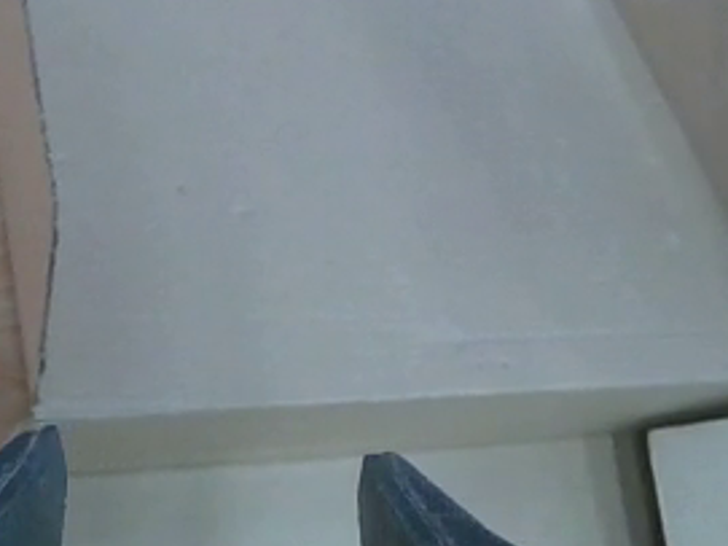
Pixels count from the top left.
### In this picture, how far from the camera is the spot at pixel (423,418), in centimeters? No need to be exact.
30 cm

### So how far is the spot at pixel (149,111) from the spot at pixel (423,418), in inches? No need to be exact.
5 in

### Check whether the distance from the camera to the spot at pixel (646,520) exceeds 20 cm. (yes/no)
Yes

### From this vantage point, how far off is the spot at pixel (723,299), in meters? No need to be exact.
0.36 m

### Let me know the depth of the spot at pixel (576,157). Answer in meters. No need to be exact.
0.37 m

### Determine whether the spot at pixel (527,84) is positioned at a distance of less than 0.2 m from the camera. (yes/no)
No

